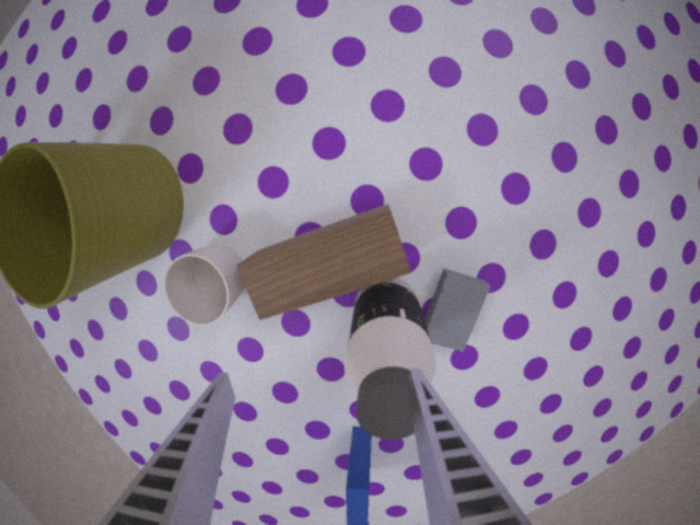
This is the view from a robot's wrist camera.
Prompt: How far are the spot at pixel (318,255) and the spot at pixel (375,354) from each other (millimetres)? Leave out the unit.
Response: 71

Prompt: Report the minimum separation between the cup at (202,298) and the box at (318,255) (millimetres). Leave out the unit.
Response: 10

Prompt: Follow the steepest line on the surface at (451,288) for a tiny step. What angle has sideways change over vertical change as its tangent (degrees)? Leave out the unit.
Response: 90

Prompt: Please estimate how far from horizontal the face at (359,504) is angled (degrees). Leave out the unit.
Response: 0

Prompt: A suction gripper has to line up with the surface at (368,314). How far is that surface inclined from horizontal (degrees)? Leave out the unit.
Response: 90

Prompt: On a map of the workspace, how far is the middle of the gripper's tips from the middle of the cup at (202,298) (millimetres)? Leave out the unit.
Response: 97

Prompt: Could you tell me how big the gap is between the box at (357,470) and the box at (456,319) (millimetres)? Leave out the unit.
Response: 95

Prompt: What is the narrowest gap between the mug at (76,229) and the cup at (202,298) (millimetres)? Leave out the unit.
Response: 21

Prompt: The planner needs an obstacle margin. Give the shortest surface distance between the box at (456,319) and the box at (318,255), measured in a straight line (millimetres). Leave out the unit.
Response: 27

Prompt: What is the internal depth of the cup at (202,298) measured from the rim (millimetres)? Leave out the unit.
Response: 39

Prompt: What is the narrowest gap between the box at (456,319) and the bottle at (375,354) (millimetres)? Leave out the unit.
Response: 6

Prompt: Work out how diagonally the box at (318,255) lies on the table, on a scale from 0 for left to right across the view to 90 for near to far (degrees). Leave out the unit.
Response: 20

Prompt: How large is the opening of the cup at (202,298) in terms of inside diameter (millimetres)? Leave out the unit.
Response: 46

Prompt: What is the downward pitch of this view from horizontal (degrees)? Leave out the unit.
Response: 75

